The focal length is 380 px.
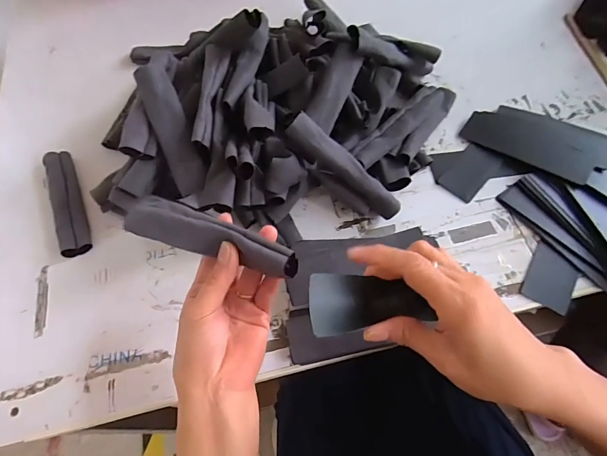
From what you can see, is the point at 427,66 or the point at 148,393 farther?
the point at 427,66

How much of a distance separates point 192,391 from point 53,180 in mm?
350

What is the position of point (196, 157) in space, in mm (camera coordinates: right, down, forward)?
(-115, -76, 414)

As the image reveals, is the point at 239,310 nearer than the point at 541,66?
Yes

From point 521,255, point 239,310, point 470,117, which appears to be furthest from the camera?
point 470,117

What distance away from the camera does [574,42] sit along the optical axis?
21.54 inches

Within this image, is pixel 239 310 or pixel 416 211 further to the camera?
pixel 416 211

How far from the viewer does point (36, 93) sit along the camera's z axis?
0.552m

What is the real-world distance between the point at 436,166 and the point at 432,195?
1.67 inches

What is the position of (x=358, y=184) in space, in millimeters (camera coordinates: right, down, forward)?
(59, -47, 414)

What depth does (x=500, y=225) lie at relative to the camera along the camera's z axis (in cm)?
43.2

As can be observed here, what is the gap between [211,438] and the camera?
0.275 meters

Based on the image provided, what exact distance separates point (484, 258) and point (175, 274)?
339mm

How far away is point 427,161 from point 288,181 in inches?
7.04

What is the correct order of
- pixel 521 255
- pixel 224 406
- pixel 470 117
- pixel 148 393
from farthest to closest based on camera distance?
1. pixel 470 117
2. pixel 521 255
3. pixel 148 393
4. pixel 224 406

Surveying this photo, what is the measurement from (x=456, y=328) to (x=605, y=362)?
77.0cm

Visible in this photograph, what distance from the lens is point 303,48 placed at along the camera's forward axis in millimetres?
462

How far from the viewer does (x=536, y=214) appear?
0.433 m

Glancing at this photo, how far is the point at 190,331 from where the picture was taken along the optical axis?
290mm

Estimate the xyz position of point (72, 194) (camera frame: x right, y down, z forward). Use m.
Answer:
(-0.282, -0.041, 0.469)

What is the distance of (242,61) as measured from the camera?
44.9 centimetres

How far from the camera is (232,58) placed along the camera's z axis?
0.468m

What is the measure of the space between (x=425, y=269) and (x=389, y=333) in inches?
2.20
